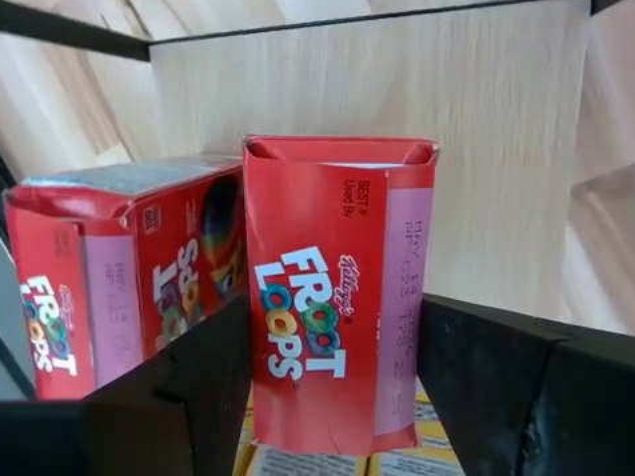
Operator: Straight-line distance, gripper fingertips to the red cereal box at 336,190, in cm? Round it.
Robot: 4
